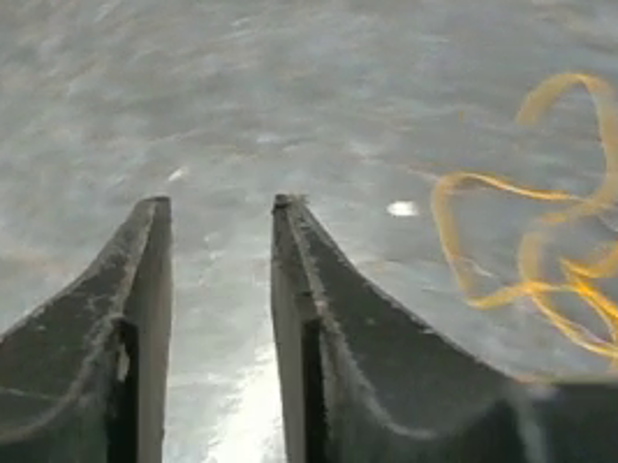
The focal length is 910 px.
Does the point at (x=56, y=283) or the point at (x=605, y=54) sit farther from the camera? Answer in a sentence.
The point at (x=605, y=54) sits farther back.
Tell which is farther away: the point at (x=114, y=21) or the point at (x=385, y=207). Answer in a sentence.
The point at (x=114, y=21) is the more distant one.
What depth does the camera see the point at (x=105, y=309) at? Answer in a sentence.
I'd estimate 4.1 inches.
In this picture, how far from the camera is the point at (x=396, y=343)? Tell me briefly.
Somewhere near 3.7 inches.
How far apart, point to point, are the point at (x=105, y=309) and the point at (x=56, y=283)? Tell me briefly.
Around 0.3 inches.
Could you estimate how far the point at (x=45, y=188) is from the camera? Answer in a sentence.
The camera is 16.0 inches from the point at (x=45, y=188).
